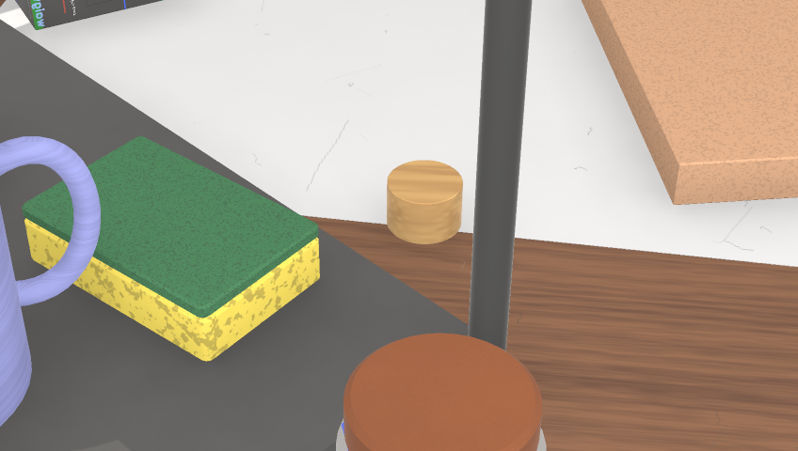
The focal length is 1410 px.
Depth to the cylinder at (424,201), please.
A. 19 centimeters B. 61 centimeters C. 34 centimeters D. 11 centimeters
B
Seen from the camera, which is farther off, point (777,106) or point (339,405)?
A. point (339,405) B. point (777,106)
B
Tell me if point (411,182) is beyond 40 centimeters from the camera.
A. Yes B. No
A
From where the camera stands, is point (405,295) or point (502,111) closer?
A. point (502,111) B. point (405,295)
A
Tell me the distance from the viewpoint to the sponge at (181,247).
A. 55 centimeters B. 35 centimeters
A
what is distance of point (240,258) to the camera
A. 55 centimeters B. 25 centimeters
A
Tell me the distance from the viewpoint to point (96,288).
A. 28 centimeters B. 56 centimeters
B
